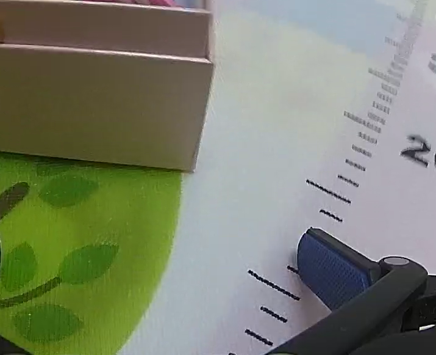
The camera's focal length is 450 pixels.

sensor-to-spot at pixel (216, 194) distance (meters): 0.172
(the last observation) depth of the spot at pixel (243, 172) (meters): 0.181
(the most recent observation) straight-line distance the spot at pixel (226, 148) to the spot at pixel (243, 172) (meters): 0.014
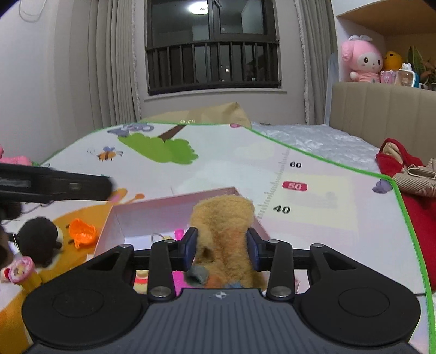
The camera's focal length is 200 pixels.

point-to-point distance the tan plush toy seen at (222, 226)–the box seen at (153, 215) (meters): 0.192
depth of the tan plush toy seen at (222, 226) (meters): 0.141
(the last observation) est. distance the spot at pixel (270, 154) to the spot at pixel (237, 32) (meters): 1.854
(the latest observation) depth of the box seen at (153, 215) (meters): 0.300
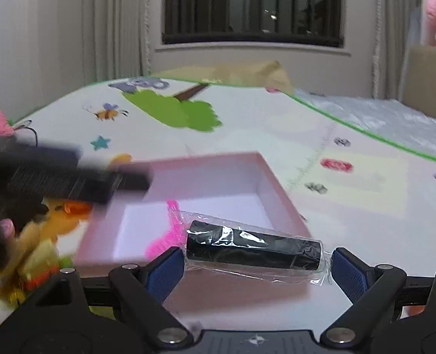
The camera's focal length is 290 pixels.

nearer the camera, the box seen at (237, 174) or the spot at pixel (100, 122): box seen at (237, 174)
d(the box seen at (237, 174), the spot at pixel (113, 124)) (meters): 0.385
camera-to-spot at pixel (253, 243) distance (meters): 0.130
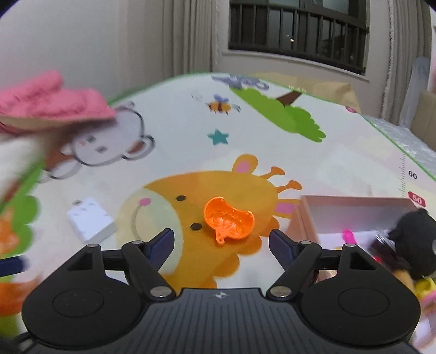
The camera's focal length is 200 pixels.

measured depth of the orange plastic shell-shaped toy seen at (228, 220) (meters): 0.238
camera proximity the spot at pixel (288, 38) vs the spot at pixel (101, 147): spot at pixel (101, 147)
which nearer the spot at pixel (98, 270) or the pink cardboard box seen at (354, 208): spot at pixel (98, 270)
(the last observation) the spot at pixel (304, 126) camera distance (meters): 0.490
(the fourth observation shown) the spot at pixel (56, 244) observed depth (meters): 0.203
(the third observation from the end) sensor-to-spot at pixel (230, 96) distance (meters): 1.935
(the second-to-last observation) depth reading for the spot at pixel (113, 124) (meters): 0.636
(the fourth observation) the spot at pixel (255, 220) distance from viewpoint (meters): 0.267
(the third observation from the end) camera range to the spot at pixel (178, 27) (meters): 1.612
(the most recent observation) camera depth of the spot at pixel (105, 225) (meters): 0.222
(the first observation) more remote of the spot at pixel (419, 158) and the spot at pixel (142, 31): spot at pixel (419, 158)
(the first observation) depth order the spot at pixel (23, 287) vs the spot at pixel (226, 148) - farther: spot at pixel (226, 148)
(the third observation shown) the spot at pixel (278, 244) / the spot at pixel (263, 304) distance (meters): 0.132
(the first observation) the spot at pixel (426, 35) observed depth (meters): 0.294
